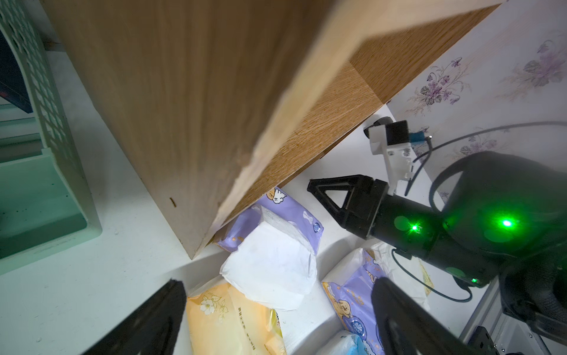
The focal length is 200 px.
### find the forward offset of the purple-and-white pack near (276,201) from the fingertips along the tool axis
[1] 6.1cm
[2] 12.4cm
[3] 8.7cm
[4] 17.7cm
[4]

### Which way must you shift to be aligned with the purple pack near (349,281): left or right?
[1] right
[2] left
[1]

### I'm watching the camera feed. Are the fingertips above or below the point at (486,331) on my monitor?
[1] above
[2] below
[1]

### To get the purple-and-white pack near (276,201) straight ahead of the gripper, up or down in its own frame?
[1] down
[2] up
[1]

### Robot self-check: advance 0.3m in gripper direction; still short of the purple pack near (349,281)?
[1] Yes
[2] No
[2]

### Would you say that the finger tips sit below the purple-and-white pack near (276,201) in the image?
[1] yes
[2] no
[1]

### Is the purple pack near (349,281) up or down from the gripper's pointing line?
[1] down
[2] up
[1]

